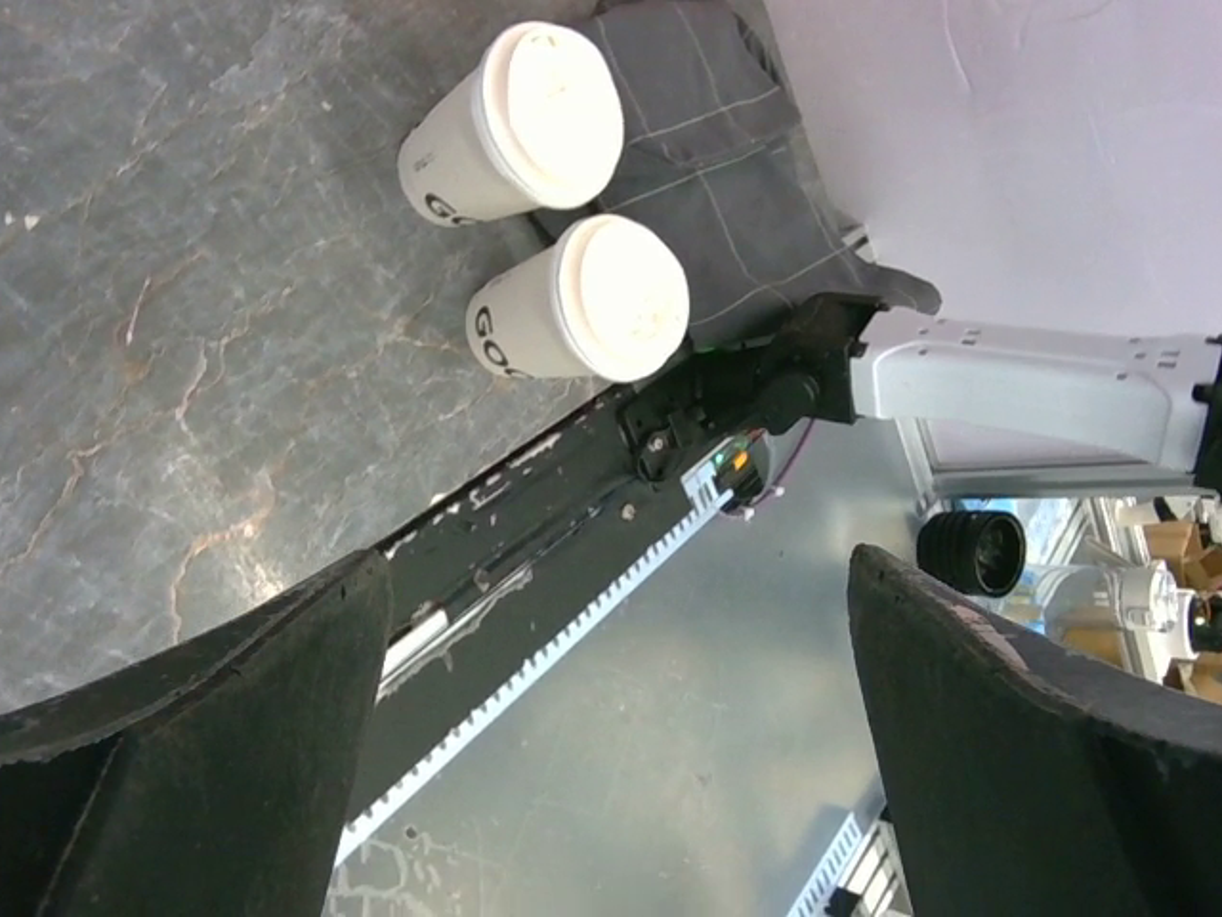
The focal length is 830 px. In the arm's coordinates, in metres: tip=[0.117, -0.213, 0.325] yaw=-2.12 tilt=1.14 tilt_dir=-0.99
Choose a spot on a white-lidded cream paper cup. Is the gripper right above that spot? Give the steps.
White-lidded cream paper cup: at (514, 148)
Going straight down, the gripper lands at: (153, 545)
Gap right in the picture ≈ 0.124 m
Gap up in the picture ≈ 0.190 m
Picture right, in the arm's axes = (cos(yaw), sin(yaw)) = (cos(-2.12), sin(-2.12)) = (-0.522, -0.853)
Picture up, in the arm's axes = (-sin(yaw), cos(yaw)) = (0.853, -0.522)
Move = gap right * picture right + gap up * picture up = 0.124 * (-0.522, -0.853) + 0.190 * (0.853, -0.522) = (0.097, -0.205) m
New position = tip + move = (0.117, -0.213) + (0.097, -0.205) = (0.214, -0.418) m
Length of the move = sqrt(0.097^2 + (-0.205)^2) = 0.227 m
Lined up (within 0.02 m)? 0.227 >= 0.02, so no
